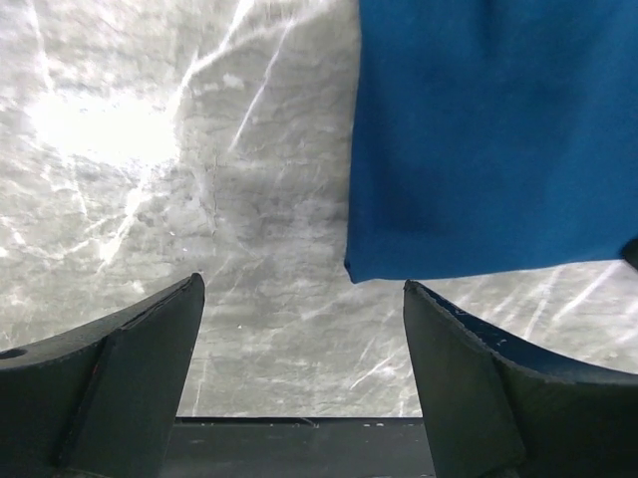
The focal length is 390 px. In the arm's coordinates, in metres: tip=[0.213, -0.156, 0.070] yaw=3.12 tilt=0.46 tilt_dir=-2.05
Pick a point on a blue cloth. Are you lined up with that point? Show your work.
Blue cloth: pixel (494, 141)
Where the gripper would land: (281, 221)
Gap right in the picture ≈ 0.108 m
Gap up in the picture ≈ 0.040 m
Picture right, in the arm's axes = (cos(yaw), sin(yaw)) = (cos(3.12), sin(3.12)) = (-1.000, 0.022)
Picture up, in the arm's axes = (-sin(yaw), cos(yaw)) = (-0.022, -1.000)
Move = gap right · picture right + gap up · picture up = 0.108 · (-1.000, 0.022) + 0.040 · (-0.022, -1.000) = (-0.109, -0.038) m
Goal = tip + move = (0.213, -0.156) + (-0.109, -0.038) = (0.104, -0.194) m
Length of the move = √((-0.109)² + (-0.038)²) = 0.115 m
Lined up (within 0.02 m)? 0.115 ≥ 0.02, so no
